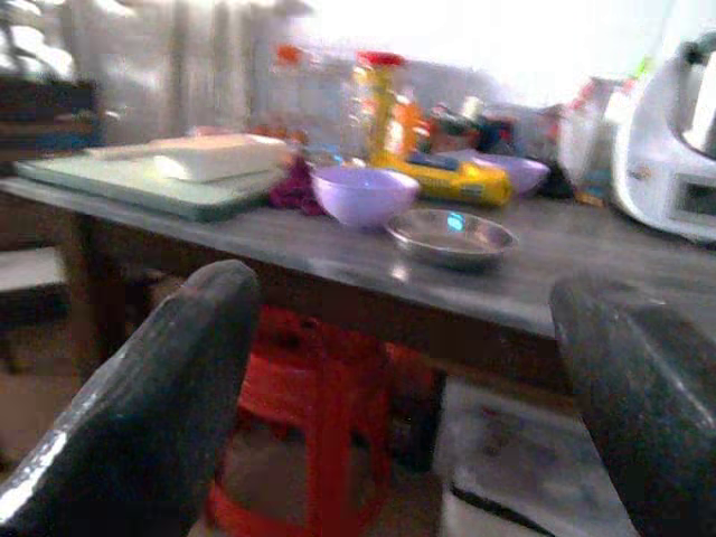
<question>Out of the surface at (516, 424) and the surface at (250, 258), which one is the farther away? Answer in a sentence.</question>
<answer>The more distant is the surface at (516, 424).</answer>
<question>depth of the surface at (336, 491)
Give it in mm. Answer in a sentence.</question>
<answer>It's roughly 802 mm from the lens.</answer>
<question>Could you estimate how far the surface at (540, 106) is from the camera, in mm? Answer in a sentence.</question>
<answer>The surface at (540, 106) sits about 985 mm away.</answer>
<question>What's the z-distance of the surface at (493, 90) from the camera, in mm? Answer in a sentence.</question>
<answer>Its depth is about 1011 mm.</answer>
